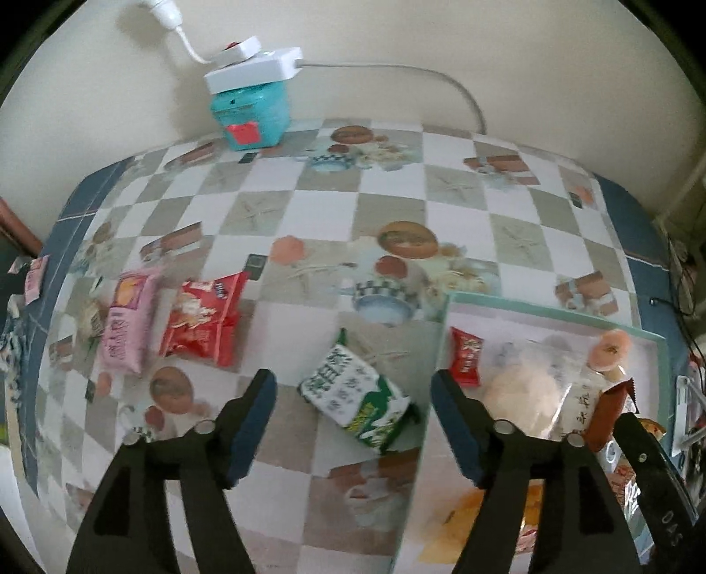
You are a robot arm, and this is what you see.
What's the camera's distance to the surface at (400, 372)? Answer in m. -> 0.184 m.
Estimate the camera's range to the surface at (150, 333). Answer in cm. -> 20.3 cm.
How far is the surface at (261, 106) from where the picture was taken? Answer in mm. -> 233 mm.
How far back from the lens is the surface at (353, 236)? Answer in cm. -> 23.0 cm.
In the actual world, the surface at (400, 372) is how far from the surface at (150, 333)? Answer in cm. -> 22.5 cm.
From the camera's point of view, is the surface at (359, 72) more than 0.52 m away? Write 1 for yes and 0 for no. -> 0
